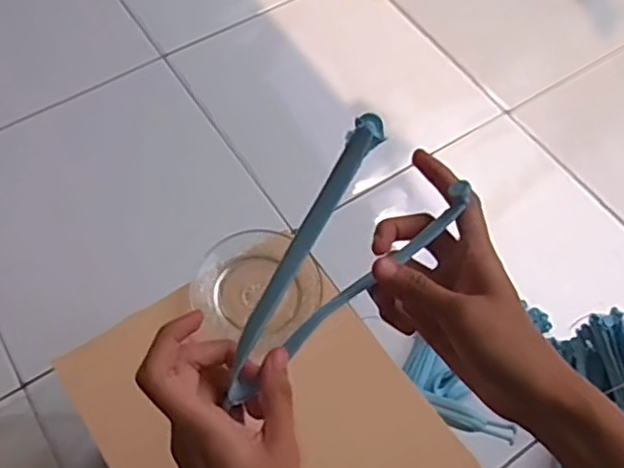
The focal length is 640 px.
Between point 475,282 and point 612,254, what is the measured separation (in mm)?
666

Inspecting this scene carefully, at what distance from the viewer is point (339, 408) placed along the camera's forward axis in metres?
0.54

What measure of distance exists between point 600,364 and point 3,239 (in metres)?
0.79

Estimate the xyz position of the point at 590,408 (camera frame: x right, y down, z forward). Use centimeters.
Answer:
(13.4, 8.4, 30.7)

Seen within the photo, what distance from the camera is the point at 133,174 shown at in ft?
3.16

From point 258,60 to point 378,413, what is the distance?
71.6 cm

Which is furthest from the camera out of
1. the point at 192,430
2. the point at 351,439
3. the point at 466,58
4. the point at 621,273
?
the point at 466,58

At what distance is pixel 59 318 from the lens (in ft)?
2.92

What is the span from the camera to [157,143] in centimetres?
97.2

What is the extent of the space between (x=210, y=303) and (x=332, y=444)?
0.16m

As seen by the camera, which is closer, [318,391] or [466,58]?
[318,391]

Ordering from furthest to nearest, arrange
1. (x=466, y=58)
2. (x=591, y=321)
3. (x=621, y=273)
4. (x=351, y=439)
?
(x=466, y=58)
(x=621, y=273)
(x=591, y=321)
(x=351, y=439)

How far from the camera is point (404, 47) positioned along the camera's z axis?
108.7 centimetres

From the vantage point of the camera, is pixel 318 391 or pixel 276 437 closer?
pixel 276 437

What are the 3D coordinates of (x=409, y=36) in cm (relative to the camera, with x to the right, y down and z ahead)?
(16.4, -33.4, 107.9)

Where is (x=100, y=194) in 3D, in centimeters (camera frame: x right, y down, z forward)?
(-31.5, -5.9, 95.2)

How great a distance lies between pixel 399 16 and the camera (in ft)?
3.56

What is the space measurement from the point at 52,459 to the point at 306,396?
36.1cm

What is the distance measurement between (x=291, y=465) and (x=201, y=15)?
93.0 centimetres

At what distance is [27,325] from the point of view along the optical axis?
0.87 metres

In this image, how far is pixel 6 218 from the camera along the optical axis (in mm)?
906

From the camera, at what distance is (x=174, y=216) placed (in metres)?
0.96
